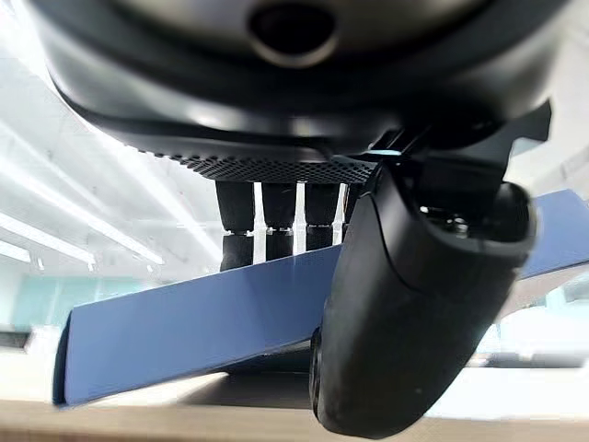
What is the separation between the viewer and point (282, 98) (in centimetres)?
4.8

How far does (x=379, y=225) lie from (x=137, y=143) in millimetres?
54

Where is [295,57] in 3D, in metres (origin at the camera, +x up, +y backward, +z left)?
(0.027, -0.043, 0.002)

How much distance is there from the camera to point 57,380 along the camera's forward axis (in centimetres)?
10.8

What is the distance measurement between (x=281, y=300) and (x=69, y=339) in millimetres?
83

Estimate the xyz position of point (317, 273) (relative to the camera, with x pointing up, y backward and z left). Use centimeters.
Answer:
(-1.7, -11.6, -0.4)

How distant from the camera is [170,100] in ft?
0.16

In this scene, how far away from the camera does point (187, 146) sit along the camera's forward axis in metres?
0.06

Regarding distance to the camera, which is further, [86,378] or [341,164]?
[86,378]

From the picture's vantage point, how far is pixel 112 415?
0.10 meters

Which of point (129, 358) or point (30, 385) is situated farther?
point (30, 385)

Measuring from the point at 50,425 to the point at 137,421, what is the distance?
5.0 cm

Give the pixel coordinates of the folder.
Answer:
[185, 322]

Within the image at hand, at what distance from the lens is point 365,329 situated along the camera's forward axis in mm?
62

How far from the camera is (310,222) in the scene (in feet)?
0.49

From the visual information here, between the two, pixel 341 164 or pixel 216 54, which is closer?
pixel 216 54

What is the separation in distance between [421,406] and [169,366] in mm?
92

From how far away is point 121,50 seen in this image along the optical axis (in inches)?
1.62
